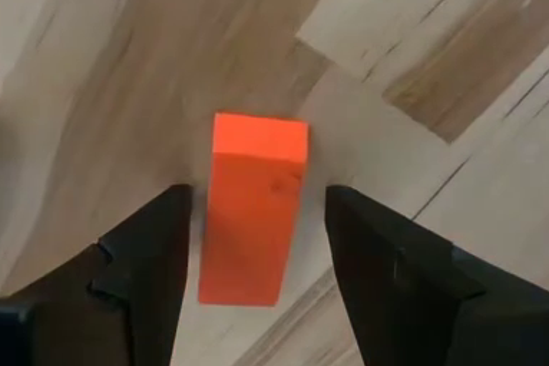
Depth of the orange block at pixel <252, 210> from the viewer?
0.10 metres
